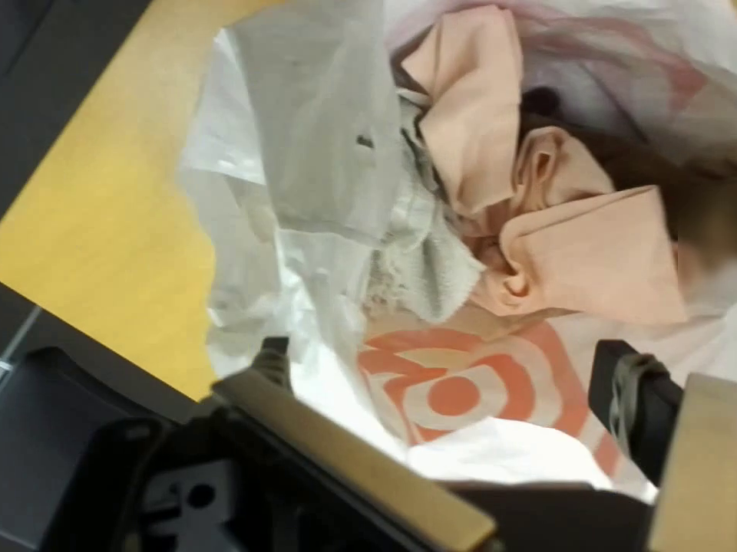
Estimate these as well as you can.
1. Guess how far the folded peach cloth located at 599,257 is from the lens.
14.5 in.
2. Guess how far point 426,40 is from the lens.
13.9 in.
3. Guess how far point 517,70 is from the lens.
13.5 in.
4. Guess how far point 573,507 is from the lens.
3.6 in.
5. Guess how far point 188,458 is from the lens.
4.1 in.
